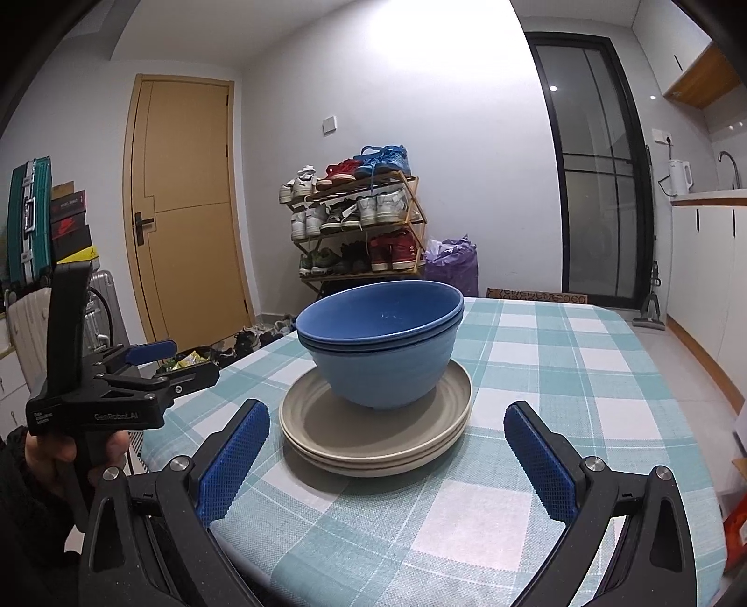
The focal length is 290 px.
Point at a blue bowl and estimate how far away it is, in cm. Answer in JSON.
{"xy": [390, 378], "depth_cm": 23.3}
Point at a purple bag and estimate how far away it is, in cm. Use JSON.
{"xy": [449, 260], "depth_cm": 101.2}
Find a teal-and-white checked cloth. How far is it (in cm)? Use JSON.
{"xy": [460, 530], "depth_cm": 16.2}
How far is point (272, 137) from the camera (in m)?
1.640
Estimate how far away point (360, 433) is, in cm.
26.0
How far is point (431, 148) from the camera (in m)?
1.207
